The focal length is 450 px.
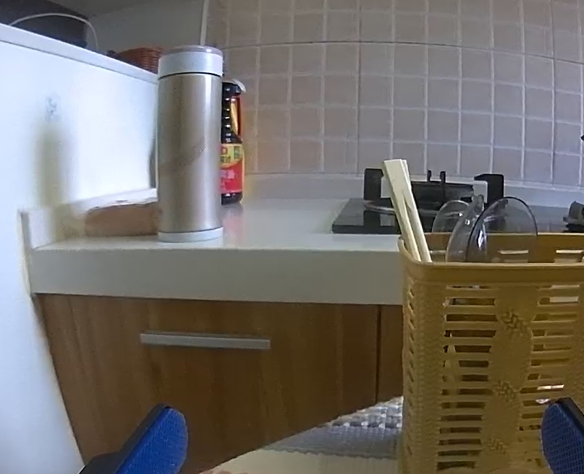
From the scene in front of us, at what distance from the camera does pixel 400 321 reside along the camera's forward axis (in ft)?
1.32

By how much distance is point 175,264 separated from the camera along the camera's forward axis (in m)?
0.42

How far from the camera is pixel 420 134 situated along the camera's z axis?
92.4 centimetres

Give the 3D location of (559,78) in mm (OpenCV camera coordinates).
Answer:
(593, -386, 841)

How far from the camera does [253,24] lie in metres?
0.95

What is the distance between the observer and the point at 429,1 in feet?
2.85

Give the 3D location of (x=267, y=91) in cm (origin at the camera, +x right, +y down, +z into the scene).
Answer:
(-6.3, -32.8, 96.7)

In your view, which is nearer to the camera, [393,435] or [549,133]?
[393,435]

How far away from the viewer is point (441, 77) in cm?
89.6

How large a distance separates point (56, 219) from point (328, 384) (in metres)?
0.38

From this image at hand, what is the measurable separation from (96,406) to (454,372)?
1.494 ft

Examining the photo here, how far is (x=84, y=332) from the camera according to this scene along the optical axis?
0.47 metres

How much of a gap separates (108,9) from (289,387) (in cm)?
101.6

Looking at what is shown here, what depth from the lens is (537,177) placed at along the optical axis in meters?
0.89

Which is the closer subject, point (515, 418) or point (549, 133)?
point (515, 418)

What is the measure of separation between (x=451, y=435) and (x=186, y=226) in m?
0.33

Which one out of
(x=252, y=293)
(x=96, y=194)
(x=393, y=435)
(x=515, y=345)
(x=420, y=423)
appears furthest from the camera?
(x=96, y=194)

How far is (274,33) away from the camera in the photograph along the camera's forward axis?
94.4 centimetres

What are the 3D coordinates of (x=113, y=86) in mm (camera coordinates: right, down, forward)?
(-284, -238, 633)

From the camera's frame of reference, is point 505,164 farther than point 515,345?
Yes

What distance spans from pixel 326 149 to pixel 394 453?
0.78 meters

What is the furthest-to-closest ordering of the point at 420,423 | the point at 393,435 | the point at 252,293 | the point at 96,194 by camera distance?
the point at 96,194
the point at 252,293
the point at 393,435
the point at 420,423

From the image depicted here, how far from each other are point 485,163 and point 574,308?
80.7 cm
